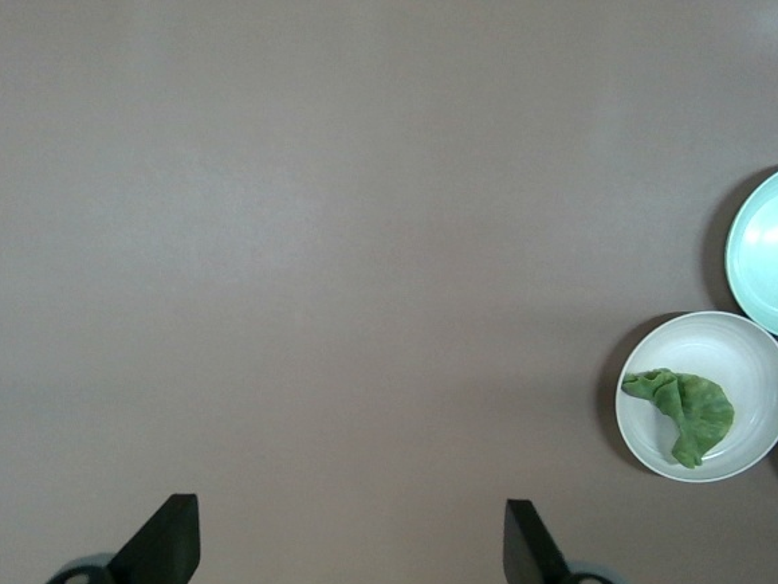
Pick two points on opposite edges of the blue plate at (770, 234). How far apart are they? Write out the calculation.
Physical size: about 16.3 cm
Edge pixels: (767, 179), (767, 329)
Apparent size = 329 - 179 = 150 px
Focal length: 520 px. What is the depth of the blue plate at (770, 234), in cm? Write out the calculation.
Depth = focal length * physical size / apparent size = 520 * 16.3 / 150 = 56.5 cm
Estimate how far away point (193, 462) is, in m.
0.636
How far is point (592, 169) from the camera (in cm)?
57.8
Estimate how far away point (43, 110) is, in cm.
58.5
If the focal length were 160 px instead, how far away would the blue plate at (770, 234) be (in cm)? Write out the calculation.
Depth = focal length * physical size / apparent size = 160 * 16.3 / 150 = 17.4 cm
